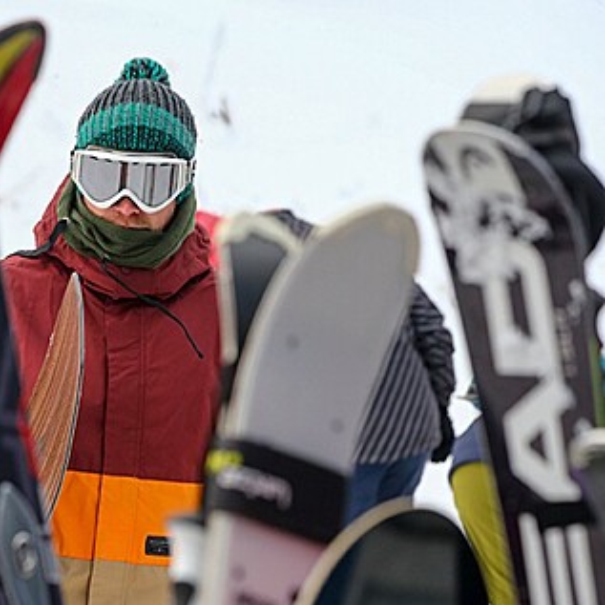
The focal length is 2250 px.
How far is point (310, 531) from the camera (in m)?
2.781
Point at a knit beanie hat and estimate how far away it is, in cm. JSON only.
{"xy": [140, 115], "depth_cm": 382.2}
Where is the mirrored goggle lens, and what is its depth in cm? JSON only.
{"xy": [128, 178], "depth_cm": 381.3}
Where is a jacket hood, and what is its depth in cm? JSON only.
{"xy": [128, 275], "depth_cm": 391.6}
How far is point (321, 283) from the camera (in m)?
2.771
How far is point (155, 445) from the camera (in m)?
3.890
